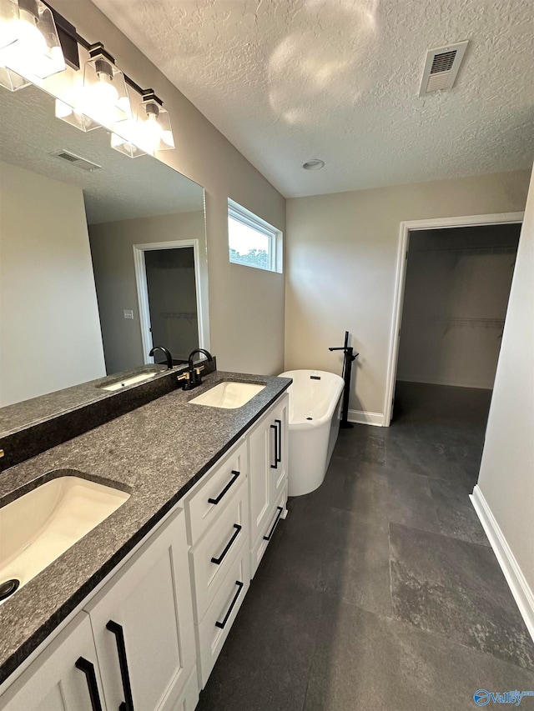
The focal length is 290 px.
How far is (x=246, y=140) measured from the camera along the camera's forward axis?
1985 millimetres

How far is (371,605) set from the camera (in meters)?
1.40

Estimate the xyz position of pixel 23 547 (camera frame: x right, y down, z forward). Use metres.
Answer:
(-0.65, 0.51, 0.78)

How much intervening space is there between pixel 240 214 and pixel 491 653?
2.89 meters

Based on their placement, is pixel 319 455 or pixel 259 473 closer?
pixel 259 473

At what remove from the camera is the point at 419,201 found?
2752mm

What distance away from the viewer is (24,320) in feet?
3.09

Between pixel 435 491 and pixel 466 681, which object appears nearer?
pixel 466 681

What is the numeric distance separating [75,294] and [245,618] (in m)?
1.60

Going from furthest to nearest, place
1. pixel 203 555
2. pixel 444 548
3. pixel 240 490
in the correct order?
pixel 444 548 > pixel 240 490 > pixel 203 555

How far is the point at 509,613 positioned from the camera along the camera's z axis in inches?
54.0

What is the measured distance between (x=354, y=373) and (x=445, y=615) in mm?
2207

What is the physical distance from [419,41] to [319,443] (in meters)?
2.18

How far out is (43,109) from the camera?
98 centimetres

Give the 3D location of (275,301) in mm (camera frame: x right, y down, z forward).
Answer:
(94, -582, 3125)

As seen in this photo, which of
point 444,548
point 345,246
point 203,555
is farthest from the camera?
point 345,246

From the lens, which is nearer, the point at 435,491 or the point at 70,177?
the point at 70,177

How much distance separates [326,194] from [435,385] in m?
3.52

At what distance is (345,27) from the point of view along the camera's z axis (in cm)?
116

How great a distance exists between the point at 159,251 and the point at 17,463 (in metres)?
1.11

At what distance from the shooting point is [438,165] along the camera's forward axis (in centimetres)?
235

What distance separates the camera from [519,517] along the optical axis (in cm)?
150

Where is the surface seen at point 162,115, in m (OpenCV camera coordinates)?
(-0.48, -1.10, 1.33)
